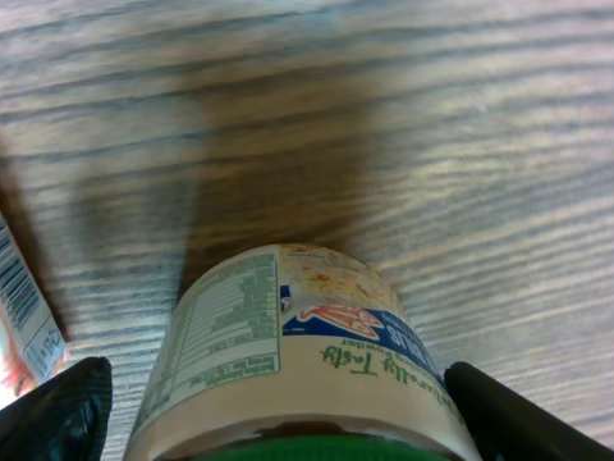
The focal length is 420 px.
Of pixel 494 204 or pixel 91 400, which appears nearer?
pixel 91 400

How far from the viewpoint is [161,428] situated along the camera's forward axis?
63 mm

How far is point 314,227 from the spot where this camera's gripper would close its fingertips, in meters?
0.04

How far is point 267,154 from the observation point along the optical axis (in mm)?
100

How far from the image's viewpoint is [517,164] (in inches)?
4.26

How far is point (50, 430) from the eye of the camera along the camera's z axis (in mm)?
68

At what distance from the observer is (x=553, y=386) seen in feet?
0.46

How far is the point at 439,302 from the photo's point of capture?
0.12 metres

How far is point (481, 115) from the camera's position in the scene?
4.03 inches

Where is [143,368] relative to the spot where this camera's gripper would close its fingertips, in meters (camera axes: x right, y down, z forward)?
(-0.043, 0.007, 0.027)

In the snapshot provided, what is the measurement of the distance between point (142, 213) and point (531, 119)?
99 mm

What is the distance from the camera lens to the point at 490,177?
10.9 centimetres

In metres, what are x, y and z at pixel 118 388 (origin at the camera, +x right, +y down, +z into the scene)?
(-0.058, 0.049, 0.124)

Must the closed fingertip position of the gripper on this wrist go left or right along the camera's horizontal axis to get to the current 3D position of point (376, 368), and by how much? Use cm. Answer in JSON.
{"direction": "right", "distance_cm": 1.8}

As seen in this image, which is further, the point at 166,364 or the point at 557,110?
the point at 557,110

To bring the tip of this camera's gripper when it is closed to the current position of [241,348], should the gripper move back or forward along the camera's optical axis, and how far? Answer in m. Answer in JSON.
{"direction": "back", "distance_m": 0.024}

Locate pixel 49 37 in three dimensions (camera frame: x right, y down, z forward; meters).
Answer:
(-0.056, -0.042, 0.085)

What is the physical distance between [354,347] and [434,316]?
0.199ft

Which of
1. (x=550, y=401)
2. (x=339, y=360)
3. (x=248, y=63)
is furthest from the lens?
(x=550, y=401)

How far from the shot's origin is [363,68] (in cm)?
9.5

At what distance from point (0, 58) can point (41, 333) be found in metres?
0.07

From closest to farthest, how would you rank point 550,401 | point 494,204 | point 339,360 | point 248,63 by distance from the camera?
point 339,360, point 248,63, point 494,204, point 550,401

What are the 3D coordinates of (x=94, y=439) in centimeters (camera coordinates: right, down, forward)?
(-4.5, 4.4, 8.4)

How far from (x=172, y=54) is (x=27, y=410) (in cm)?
7.5

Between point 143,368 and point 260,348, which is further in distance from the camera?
point 143,368

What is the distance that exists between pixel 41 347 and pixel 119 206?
1.63 inches
